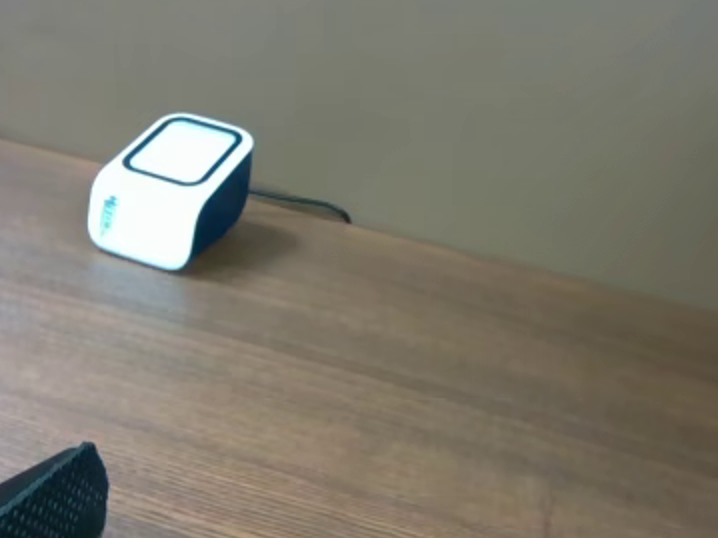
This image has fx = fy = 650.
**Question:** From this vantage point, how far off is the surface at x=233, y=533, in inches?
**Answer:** about 12.4 in

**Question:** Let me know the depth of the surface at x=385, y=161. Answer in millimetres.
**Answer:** about 620 mm

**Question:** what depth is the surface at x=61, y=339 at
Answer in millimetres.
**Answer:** about 425 mm

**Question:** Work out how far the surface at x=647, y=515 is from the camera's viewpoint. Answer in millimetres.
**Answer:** about 362 mm

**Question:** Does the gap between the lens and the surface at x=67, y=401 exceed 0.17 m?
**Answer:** yes

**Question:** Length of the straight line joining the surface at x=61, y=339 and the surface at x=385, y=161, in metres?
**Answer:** about 0.323 m

